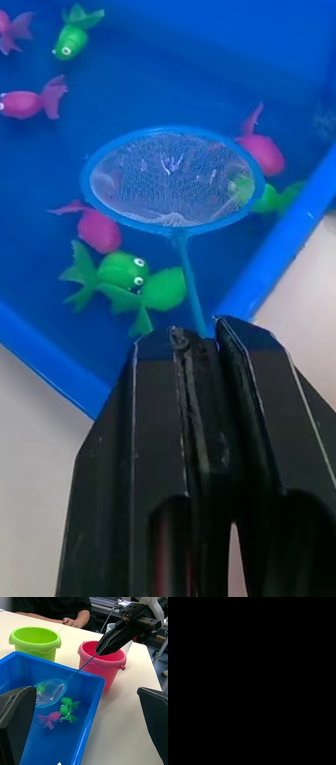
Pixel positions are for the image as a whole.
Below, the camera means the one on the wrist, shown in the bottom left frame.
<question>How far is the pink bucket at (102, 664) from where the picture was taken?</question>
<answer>11 inches</answer>
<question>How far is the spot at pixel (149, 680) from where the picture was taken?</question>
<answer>18 inches</answer>
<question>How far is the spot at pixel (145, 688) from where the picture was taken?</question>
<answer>4 inches</answer>
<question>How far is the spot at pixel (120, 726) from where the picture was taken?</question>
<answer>11 inches</answer>
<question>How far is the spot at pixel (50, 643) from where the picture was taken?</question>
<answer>13 inches</answer>
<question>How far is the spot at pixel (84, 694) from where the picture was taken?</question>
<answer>11 inches</answer>
